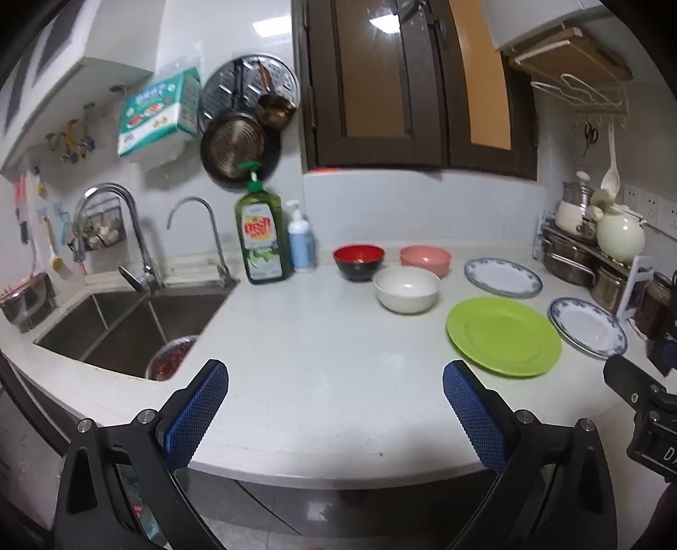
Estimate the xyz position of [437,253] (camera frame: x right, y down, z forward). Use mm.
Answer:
(250, -85, 595)

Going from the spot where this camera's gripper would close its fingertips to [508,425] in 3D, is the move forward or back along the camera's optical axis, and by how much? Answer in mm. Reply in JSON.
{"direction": "back", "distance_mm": 70}

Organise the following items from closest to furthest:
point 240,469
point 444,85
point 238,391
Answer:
1. point 240,469
2. point 238,391
3. point 444,85

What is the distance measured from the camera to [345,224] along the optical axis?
0.64m

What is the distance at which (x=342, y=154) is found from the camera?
0.60 meters

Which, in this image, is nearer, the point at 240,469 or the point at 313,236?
the point at 240,469

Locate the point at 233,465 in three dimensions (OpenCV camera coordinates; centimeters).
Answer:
(-10.5, 18.4, 20.8)

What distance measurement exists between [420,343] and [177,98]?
2.339 ft

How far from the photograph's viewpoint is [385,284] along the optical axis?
0.49m

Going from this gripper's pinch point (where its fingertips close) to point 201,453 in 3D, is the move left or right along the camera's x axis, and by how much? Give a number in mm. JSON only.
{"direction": "left", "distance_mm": 148}

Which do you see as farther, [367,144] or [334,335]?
[367,144]

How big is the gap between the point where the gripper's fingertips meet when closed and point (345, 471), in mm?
161

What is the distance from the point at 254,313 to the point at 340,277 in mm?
218

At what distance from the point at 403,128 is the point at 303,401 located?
648 millimetres

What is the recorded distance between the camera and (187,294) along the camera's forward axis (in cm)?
61.7

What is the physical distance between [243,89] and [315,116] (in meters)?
0.20

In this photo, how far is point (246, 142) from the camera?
0.51m

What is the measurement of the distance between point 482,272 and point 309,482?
1.932ft

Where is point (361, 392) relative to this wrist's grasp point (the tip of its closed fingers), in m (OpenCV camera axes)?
(0.032, 0.094, 0.169)

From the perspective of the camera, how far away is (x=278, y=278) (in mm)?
597

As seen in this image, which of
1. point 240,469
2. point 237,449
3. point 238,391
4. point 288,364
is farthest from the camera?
point 288,364

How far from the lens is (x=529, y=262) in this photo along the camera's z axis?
623 mm

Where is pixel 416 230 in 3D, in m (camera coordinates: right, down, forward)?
(0.212, -0.150, 0.642)

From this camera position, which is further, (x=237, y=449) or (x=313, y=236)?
(x=313, y=236)

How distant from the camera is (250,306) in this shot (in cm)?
51.0

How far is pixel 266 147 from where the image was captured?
20.46 inches

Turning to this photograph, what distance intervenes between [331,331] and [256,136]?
45.9 cm
